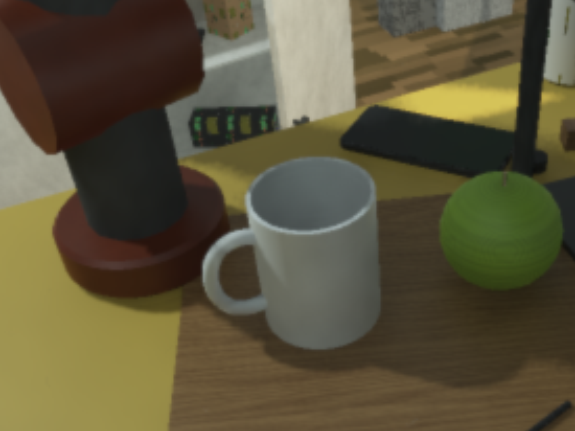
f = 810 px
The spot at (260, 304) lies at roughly 0.532m from the camera.
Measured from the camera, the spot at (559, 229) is 0.522m away.
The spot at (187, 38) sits 0.524m from the camera.
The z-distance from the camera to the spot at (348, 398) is 0.494m.
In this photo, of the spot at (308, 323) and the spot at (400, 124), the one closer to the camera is the spot at (308, 323).
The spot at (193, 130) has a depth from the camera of 1.960m.
